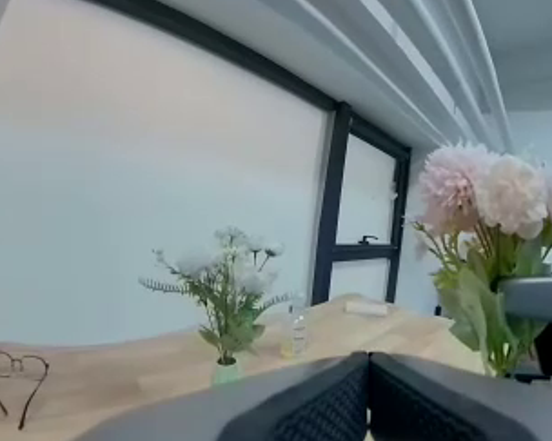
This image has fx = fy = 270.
(1) How far is point (166, 58) to the vase near (229, 371)?
Solution: 42.9 in
(2) What's the length of the vector from point (333, 227) to point (331, 133)?
Solution: 21.6 in
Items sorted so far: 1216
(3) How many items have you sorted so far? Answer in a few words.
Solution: 1216 items
(4) Distance, point (209, 233) to point (275, 106)?
Solution: 26.8 in
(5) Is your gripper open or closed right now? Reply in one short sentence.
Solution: My gripper looks closed, with its two dark fingers meeting.
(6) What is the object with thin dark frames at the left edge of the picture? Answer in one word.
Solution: Glasses
(7) Estimate the camera's range to point (429, 2).
Solution: 40.9 in
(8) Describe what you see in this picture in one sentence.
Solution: A light wooden table in front of a frosted window holds white flowers, a clear bottle and a pair of glasses, with pale pink flowers on the right and dark gripper fingers at the bottom.
